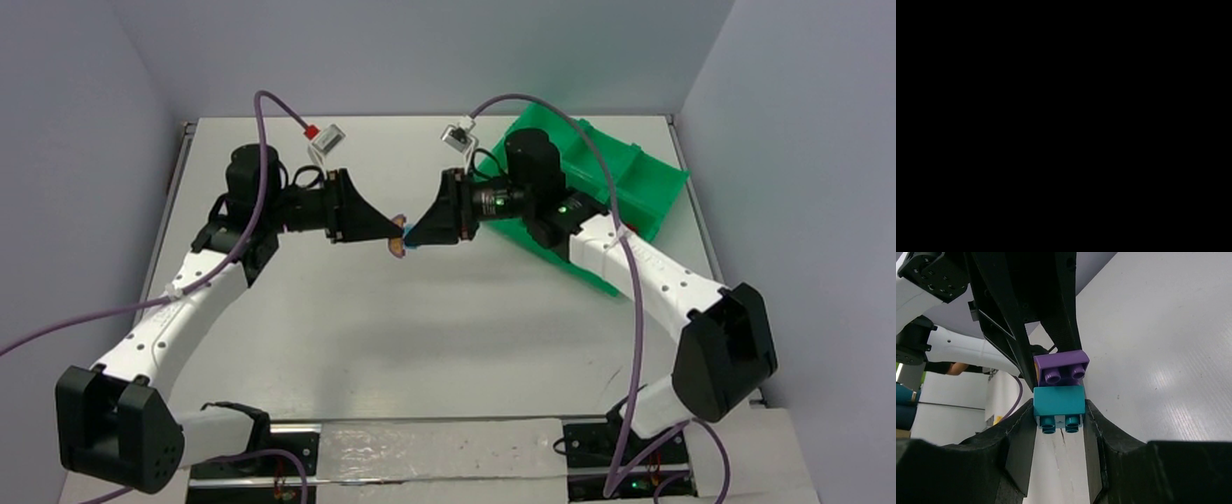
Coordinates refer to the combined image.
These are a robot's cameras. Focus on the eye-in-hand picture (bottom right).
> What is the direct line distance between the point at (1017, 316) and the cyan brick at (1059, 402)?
Around 6.0 cm.
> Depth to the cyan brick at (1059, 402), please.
Maybe 13.0 cm.
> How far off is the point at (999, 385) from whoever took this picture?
It's about 95.1 cm away.
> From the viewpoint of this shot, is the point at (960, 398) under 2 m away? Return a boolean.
false
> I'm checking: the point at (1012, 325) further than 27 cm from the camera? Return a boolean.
false
